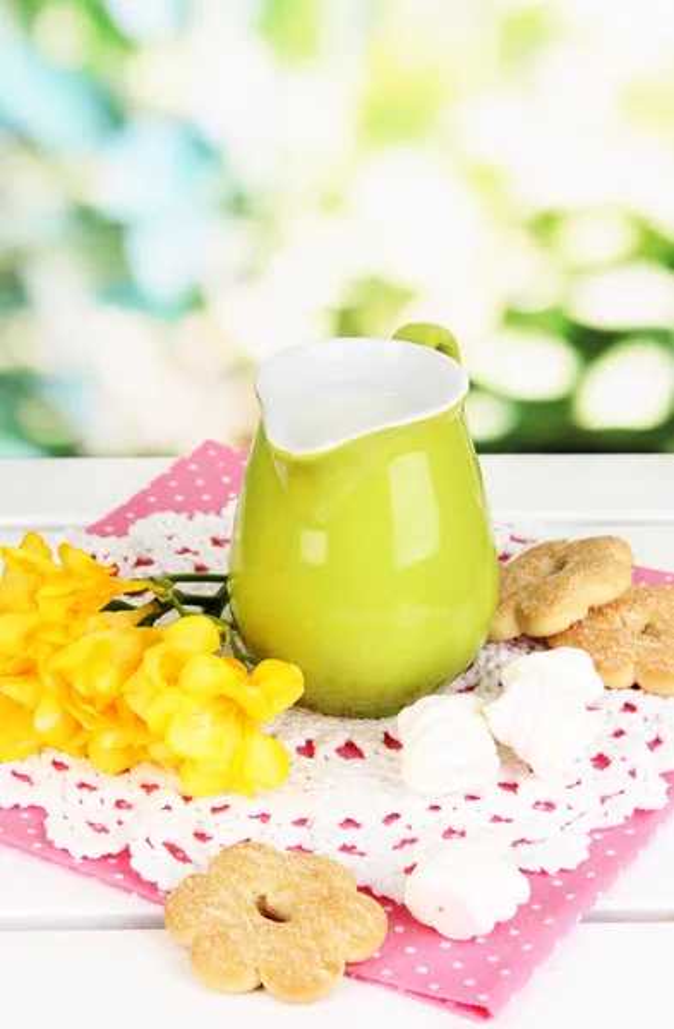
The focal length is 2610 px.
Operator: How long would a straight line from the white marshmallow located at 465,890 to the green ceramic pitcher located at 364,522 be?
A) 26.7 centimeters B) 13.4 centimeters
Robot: B) 13.4 centimeters
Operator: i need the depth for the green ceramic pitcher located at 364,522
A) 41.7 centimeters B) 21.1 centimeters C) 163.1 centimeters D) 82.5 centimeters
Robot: D) 82.5 centimeters
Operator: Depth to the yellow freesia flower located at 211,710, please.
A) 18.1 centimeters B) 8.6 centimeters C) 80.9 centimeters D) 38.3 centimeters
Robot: C) 80.9 centimeters
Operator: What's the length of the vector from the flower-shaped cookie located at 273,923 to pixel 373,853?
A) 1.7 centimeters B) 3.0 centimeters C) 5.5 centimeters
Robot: C) 5.5 centimeters
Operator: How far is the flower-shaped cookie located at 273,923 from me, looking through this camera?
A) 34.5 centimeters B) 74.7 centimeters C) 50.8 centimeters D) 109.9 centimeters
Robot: B) 74.7 centimeters
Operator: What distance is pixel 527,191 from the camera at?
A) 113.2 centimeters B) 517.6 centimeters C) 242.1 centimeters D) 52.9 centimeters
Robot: A) 113.2 centimeters
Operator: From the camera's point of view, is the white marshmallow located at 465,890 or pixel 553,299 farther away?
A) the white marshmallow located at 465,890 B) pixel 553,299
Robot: B) pixel 553,299
